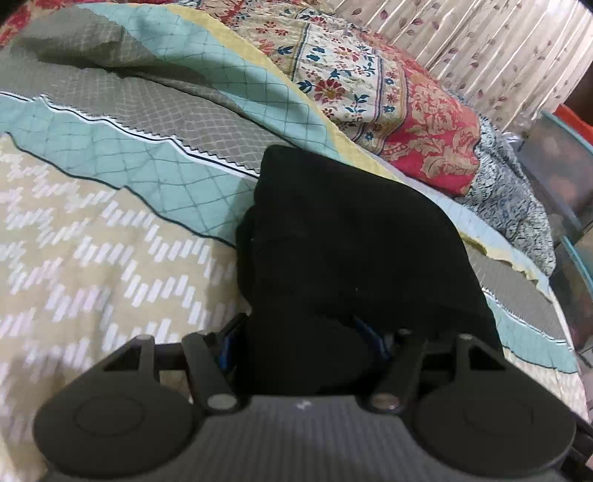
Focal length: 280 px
shallower of the point at 138,217 and the point at 328,25 = The point at 138,217
which farther the point at 99,227 vs the point at 176,102 = The point at 176,102
the point at 485,264 depth estimate = 398 mm
range to the point at 356,122 = 387 mm
viewer distance to the point at 351,172 = 189 mm
